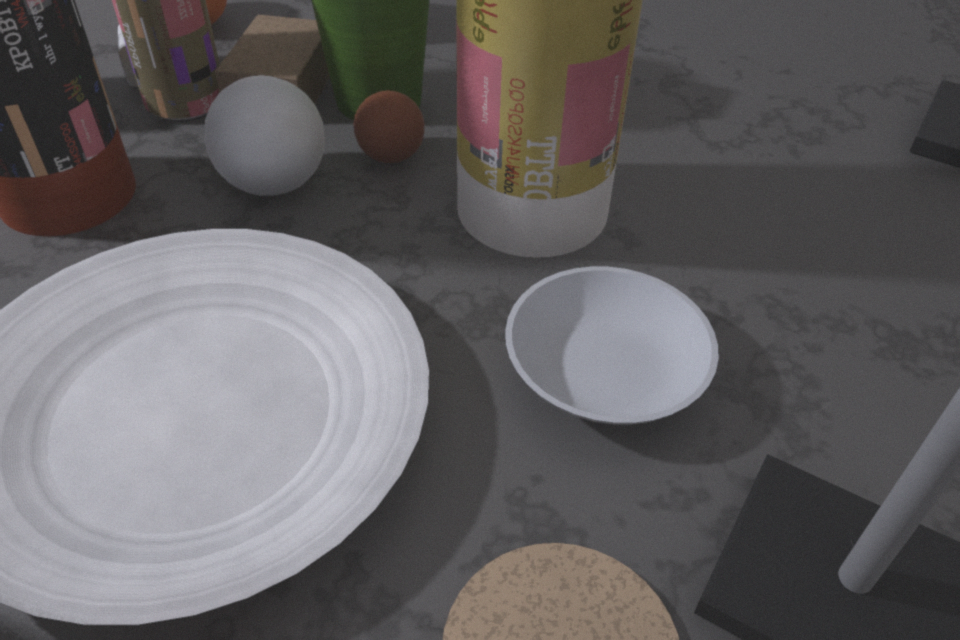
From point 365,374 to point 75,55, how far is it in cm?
22.0

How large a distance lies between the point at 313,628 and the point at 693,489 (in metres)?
0.166

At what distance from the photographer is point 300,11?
661mm

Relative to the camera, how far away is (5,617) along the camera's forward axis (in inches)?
12.52

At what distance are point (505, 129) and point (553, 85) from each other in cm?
3.4

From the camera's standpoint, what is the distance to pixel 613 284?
42.8cm

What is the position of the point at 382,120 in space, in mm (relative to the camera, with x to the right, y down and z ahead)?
(-57, -116, 491)

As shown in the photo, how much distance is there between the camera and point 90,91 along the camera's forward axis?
0.440 metres

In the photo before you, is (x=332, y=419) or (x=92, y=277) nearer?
(x=332, y=419)

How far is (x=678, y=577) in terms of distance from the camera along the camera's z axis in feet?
1.095

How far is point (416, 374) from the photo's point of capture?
37.7cm

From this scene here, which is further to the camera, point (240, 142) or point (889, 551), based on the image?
point (240, 142)

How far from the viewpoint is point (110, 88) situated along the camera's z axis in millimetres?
578

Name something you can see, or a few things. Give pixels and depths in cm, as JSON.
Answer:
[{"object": "plate", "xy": [196, 422], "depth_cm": 37.8}]

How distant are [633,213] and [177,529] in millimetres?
299

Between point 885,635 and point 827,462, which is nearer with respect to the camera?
point 885,635

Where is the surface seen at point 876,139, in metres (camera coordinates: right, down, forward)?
(0.258, -0.117, 0.550)

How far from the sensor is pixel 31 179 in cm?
44.3
